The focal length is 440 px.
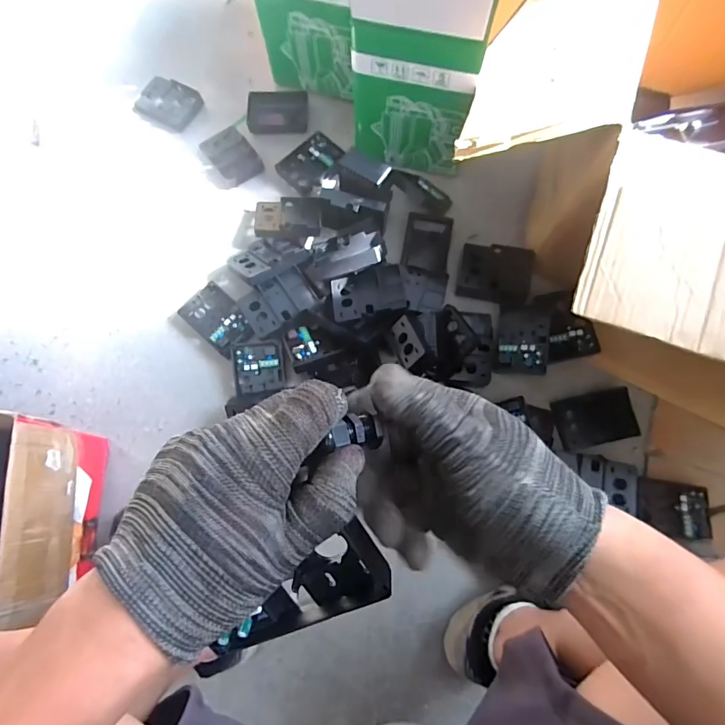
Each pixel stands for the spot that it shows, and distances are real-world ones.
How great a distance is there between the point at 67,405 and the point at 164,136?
55.1 cm

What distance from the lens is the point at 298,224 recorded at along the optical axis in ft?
2.666

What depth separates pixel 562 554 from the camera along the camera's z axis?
208 mm

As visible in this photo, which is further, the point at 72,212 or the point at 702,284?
the point at 72,212

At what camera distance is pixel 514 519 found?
0.207 meters

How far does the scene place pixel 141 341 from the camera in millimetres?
797

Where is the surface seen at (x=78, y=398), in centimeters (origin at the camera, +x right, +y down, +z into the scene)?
(-49.7, 6.3, 77.5)

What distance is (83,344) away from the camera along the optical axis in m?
0.793

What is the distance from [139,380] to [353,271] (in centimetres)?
42.6

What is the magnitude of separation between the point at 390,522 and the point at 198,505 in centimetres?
9.9

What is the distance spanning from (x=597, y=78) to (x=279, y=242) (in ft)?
1.784

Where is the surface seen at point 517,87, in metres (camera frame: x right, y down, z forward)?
(0.219, -0.390, 0.627)

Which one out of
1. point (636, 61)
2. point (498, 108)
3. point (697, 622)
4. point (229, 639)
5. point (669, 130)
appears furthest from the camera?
point (669, 130)

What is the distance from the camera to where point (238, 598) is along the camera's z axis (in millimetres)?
194

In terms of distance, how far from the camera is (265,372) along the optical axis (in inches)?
30.04

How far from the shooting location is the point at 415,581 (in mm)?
693

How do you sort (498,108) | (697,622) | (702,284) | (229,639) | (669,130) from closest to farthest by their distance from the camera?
1. (697,622)
2. (229,639)
3. (702,284)
4. (498,108)
5. (669,130)

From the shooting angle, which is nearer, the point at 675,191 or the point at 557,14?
the point at 675,191

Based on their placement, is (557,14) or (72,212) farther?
(72,212)

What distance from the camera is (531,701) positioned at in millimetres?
381

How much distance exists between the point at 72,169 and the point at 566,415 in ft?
3.414

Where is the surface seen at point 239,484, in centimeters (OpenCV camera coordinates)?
(-5.3, 5.2, 19.1)

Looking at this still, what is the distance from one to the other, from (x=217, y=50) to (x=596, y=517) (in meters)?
1.130
